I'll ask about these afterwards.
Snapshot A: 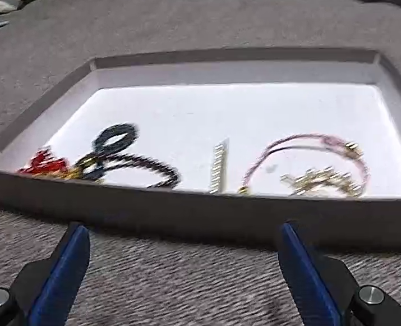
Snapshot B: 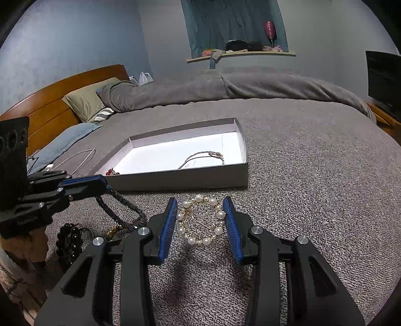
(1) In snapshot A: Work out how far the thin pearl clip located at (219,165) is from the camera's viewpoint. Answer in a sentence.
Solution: It's 229 millimeters away.
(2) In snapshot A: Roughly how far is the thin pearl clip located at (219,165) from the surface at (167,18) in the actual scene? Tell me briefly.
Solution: Somewhere around 430 millimeters.
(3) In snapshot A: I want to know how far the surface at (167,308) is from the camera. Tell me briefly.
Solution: About 146 millimeters from the camera.
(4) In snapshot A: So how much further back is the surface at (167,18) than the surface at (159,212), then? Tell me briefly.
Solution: 395 millimeters farther.
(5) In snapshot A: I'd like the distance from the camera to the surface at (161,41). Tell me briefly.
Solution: Estimated at 471 millimeters.
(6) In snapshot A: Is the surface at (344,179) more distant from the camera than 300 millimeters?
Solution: No.
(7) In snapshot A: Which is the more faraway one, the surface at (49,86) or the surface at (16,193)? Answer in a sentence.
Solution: The surface at (49,86) is farther.
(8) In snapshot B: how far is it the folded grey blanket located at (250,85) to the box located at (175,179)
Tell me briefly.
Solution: About 632 millimeters, straight-line.
